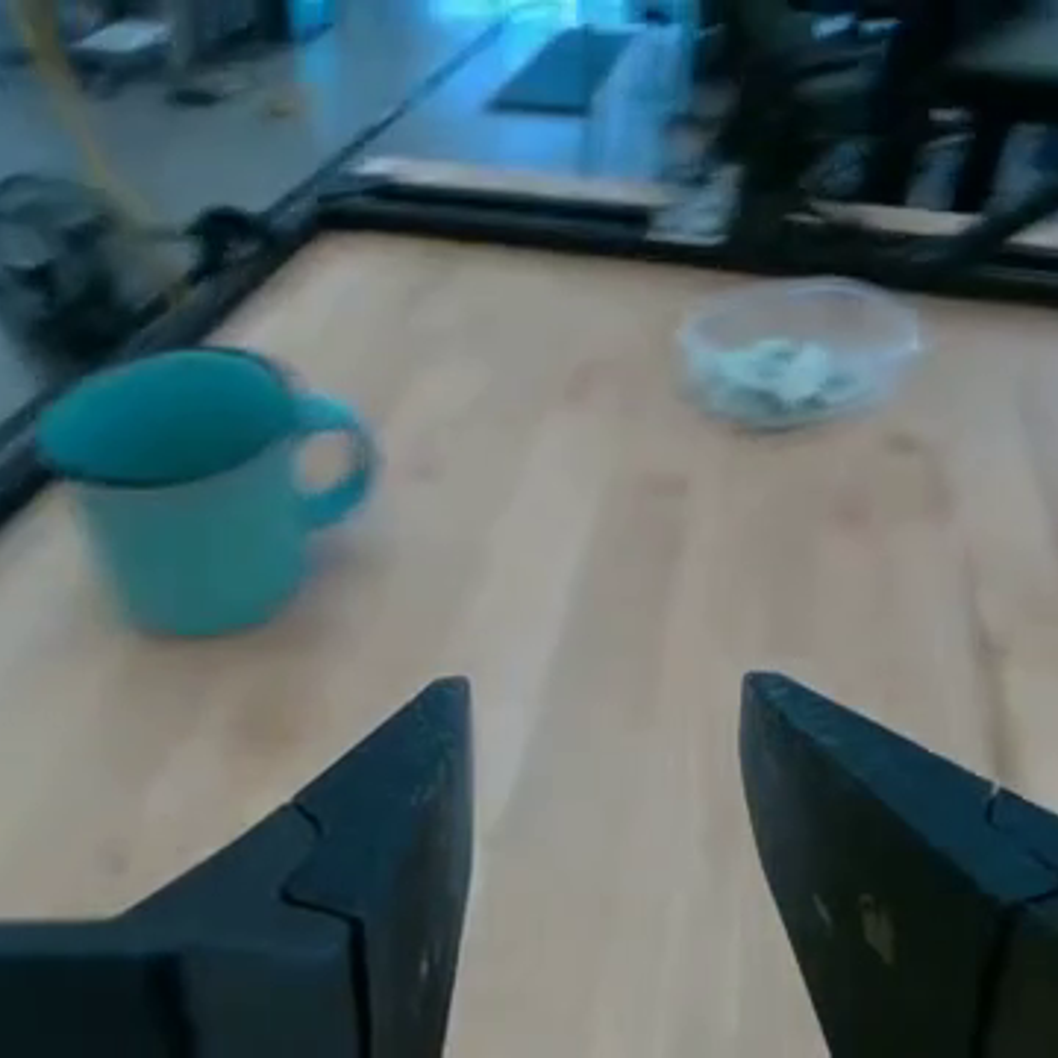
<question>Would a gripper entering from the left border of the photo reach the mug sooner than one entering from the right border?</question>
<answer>yes</answer>
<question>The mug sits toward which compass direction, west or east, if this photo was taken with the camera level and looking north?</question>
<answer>west</answer>
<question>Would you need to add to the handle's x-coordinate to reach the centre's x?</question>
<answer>yes</answer>
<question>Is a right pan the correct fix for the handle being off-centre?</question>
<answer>no</answer>
